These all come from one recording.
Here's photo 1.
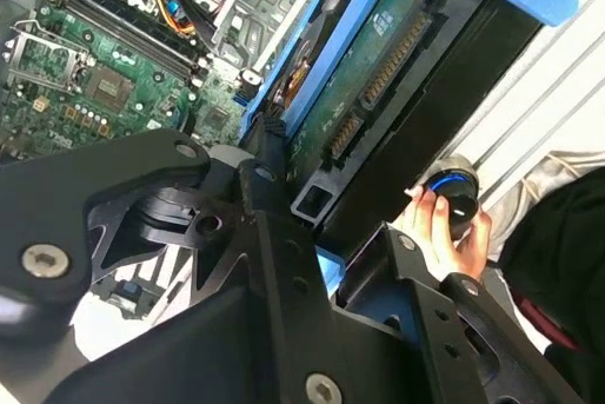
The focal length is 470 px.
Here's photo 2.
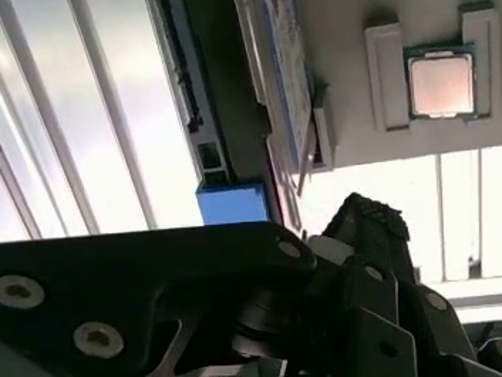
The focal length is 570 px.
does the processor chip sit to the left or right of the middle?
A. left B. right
B. right
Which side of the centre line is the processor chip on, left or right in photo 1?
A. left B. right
A. left
